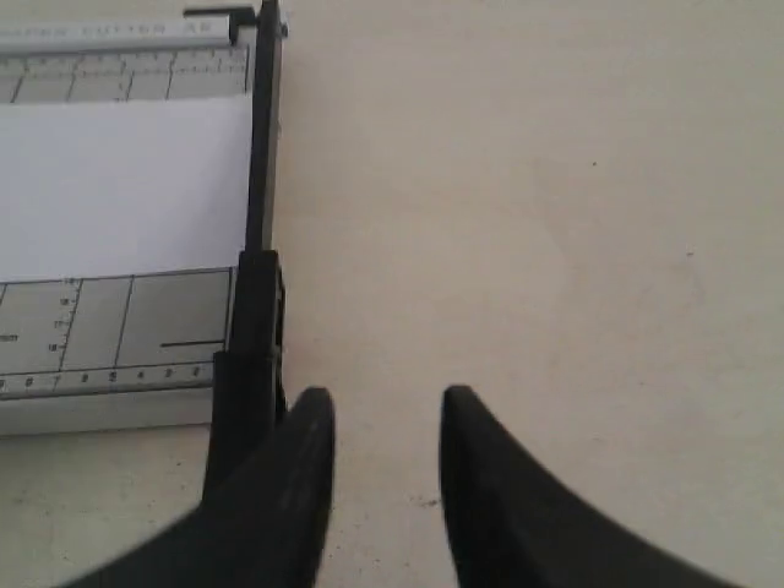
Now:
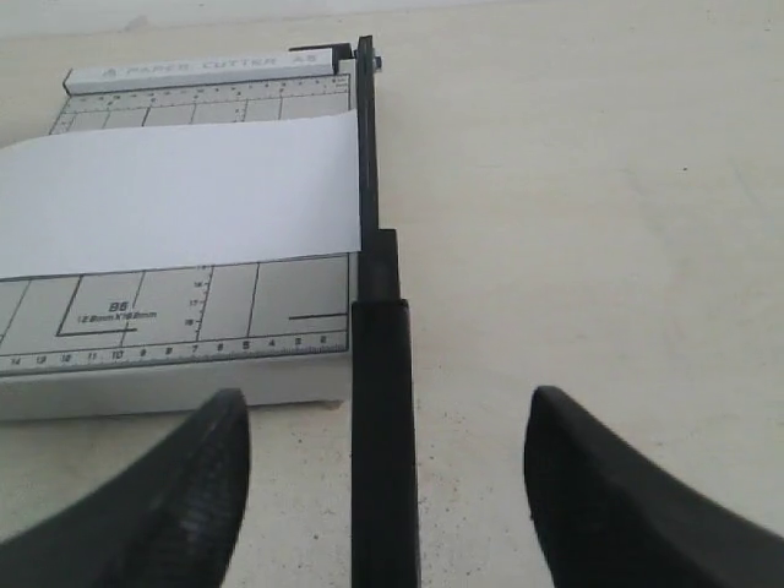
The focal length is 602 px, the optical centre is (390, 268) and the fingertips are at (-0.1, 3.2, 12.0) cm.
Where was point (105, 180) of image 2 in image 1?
out of view
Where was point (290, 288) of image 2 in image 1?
[166, 309]
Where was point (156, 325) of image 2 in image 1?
[16, 350]
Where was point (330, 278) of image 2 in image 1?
[210, 298]
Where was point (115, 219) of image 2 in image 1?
out of view
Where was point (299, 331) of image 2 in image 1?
[171, 361]
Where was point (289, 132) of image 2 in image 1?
[177, 118]
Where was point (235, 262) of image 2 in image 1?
[106, 276]
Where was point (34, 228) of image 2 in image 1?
out of view
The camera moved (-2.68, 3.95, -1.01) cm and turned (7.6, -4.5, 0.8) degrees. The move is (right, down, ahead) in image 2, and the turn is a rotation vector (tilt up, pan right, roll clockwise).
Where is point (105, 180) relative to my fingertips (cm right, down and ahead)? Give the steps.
Same point in image 1: out of view, so can't triangulate
Depth ≈ 29.8 cm
Right of the camera ≈ -13.9 cm
Down from the camera ≈ -4.3 cm
From the fingertips = (right, down, depth) - fingertips = (-13.9, -4.3, 29.8) - (-0.1, 3.2, 12.0) = (-13.8, -7.5, 17.8) cm
Between the fingers? no
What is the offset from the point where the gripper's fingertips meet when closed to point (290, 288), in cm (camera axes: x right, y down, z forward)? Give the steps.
Same point in image 1: (166, 309)
Lens distortion: small
With the camera's turn undone = (166, 309) rotated by (-7.6, 4.5, -0.8) degrees = (216, 391)
Parallax in y = 391 - 288 = 103 px
Pixels from centre = 391 - 268 = 123 px
Depth = (focal length * move down - pixels from centre * move ahead) / parallax = (602 * 3.95 - 123 * (-1.01)) / 103 = (2377.9 - (-124.23)) / 103 = 2502.13 / 103 = 24.3 cm
Right of the camera = (x - centre x) * depth / focal length = (290 - 390) * 24.3 / 602 = -4.0 cm
Down from the camera = (y - centre y) * depth / focal length = (288 - 268) * 24.3 / 602 = 0.8 cm
From the fingertips = (right, down, depth) - fingertips = (-4.0, 0.8, 24.3) - (-0.1, 3.2, 12.0) = (-3.9, -2.4, 12.3) cm
Between the fingers? no
